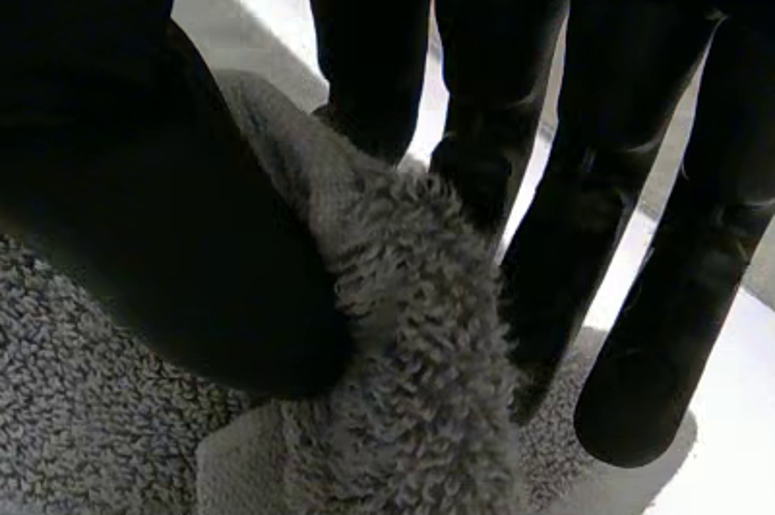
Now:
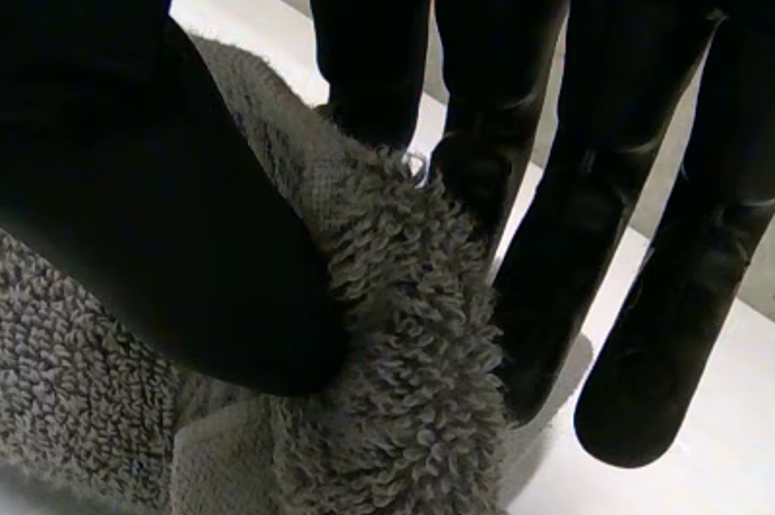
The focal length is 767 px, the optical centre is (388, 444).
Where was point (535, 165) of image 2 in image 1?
hidden
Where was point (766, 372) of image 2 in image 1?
out of view
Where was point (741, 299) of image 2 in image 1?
out of view
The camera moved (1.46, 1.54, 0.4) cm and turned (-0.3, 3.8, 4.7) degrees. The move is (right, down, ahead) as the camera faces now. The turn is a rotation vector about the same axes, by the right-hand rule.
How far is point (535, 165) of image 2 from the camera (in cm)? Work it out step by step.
Same point in image 1: hidden, so can't triangulate
Depth ≈ 66.9 cm
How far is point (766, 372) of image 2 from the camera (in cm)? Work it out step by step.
Same point in image 1: out of view, so can't triangulate
Depth ≈ 51.6 cm
